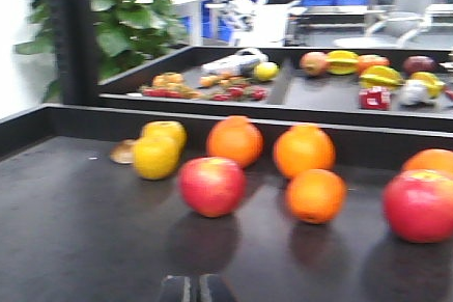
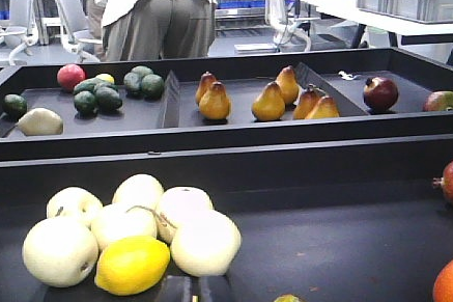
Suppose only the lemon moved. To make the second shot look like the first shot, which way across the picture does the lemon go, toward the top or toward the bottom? toward the top
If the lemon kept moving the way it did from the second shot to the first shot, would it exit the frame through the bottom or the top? the top
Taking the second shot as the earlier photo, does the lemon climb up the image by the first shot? yes
